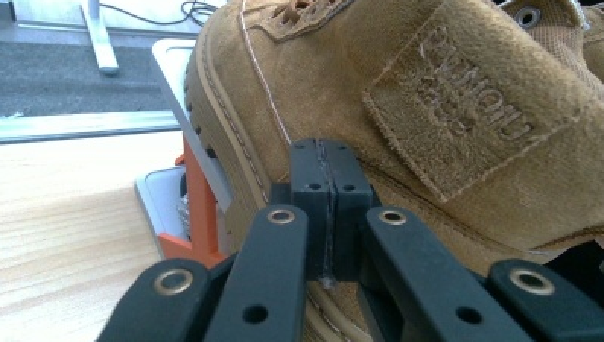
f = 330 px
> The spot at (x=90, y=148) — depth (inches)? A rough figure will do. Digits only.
14
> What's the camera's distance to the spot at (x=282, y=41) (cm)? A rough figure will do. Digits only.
16
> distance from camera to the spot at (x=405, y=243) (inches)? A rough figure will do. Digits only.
3
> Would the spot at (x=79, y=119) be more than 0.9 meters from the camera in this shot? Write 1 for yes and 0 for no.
1
